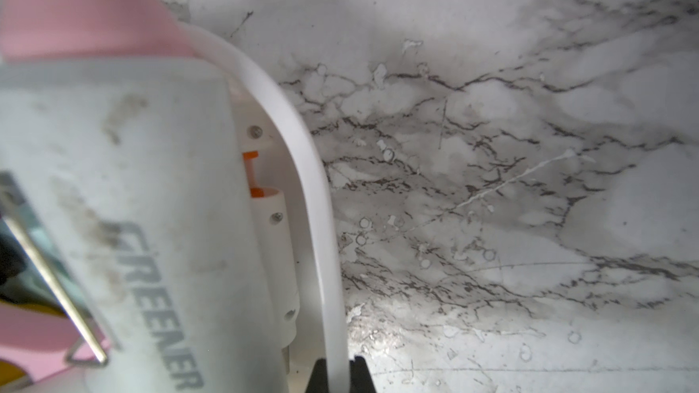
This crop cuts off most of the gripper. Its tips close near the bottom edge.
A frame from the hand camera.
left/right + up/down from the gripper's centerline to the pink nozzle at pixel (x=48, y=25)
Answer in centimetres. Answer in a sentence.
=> 5.4 centimeters left and 9.7 centimeters up should do it.
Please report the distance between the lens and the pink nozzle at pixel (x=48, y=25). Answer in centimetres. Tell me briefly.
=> Maybe 4.9 centimeters.
